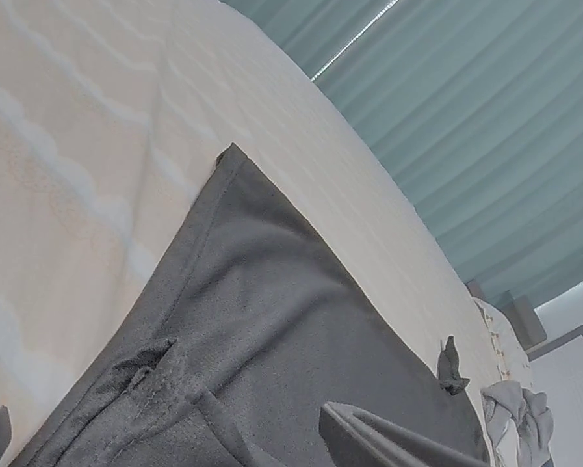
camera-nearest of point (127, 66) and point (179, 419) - point (179, 419)
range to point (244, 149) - 13 inches
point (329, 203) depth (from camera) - 17 inches
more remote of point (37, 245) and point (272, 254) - point (272, 254)
